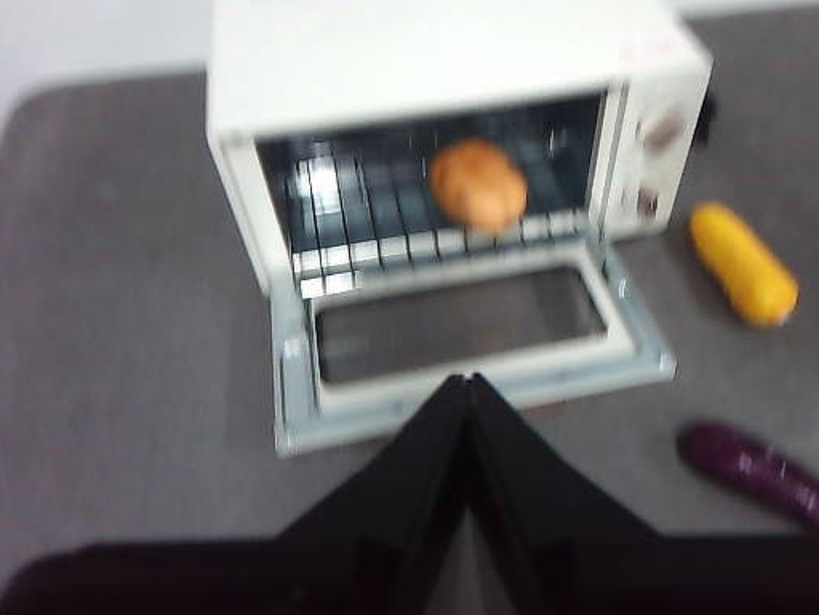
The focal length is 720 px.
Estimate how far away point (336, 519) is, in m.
0.083
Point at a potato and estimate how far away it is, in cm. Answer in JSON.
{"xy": [479, 183], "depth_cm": 53.8}
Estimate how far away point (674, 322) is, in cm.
62.0
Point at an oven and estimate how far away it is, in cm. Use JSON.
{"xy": [435, 34], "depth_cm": 55.1}
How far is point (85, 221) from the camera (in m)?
0.709
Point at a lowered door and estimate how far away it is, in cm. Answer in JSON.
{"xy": [463, 345], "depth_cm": 61.0}
